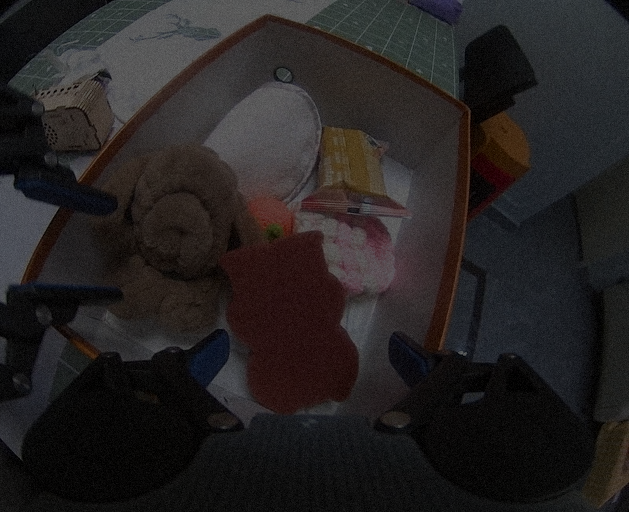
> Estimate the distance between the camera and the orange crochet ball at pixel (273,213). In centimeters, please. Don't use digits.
twenty-three centimetres
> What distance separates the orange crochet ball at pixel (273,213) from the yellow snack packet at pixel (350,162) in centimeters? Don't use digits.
eight centimetres
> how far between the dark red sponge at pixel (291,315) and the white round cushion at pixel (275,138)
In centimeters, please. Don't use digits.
fifteen centimetres
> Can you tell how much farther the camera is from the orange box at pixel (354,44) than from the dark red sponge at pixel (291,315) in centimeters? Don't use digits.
four centimetres
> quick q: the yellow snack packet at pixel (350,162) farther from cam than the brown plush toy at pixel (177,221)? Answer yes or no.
yes
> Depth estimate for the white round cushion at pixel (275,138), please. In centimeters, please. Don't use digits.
twenty-three centimetres
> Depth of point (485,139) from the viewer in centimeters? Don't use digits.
seventy centimetres
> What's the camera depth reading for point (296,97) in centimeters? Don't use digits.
twenty-four centimetres
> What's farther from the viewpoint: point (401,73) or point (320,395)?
point (401,73)
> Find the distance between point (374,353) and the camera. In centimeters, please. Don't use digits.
twenty-two centimetres
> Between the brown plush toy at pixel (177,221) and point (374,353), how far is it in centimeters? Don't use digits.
seventeen centimetres
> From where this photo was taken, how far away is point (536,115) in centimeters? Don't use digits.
seventy-seven centimetres
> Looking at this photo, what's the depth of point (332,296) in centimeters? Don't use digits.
seventeen centimetres
